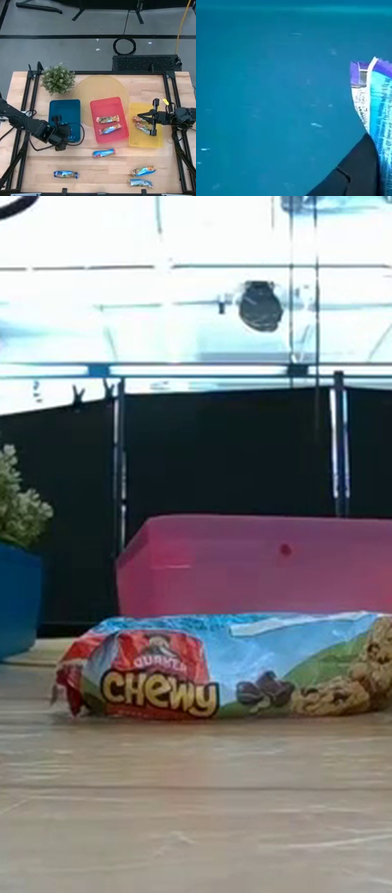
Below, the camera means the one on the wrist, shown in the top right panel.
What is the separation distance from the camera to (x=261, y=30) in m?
0.20

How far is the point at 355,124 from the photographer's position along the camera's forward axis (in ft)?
0.55

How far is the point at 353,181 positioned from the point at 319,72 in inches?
4.76

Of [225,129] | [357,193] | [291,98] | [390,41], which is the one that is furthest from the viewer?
[225,129]

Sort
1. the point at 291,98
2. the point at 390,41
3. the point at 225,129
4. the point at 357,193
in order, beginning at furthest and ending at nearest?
the point at 225,129, the point at 291,98, the point at 390,41, the point at 357,193

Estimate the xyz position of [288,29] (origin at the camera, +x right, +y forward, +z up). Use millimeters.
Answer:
(-3, 193, 47)

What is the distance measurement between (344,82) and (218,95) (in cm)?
9.6

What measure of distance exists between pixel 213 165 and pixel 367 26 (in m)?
0.14

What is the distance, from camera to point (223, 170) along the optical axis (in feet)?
0.70

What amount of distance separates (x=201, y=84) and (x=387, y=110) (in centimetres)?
17.0

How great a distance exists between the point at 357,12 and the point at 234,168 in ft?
0.44

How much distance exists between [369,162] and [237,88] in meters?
0.15

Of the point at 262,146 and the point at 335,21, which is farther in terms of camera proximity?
the point at 262,146

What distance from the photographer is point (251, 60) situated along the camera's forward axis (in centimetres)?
20.7

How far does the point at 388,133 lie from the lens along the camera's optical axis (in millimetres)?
82

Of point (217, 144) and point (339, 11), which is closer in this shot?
point (339, 11)

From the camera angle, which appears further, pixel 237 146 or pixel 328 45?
pixel 237 146

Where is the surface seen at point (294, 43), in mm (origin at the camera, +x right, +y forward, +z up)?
(1, 191, 36)

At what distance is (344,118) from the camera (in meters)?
0.17

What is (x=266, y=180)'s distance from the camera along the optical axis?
0.649ft

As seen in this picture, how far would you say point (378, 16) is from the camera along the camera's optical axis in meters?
0.16

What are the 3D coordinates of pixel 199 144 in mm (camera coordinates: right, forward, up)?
(-66, 224, -34)

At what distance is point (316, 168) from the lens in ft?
0.59
